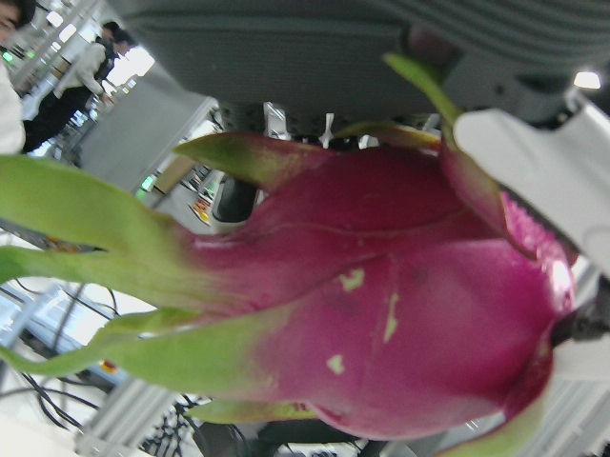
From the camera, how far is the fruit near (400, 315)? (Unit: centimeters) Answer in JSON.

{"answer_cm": 8.8}

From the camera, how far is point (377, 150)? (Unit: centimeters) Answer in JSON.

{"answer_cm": 10.8}

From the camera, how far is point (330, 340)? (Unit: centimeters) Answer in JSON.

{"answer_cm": 9.1}

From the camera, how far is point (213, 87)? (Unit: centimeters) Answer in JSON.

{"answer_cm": 9.1}

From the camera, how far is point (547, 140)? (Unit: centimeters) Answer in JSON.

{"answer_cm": 6.7}

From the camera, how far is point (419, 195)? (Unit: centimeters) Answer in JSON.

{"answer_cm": 9.6}

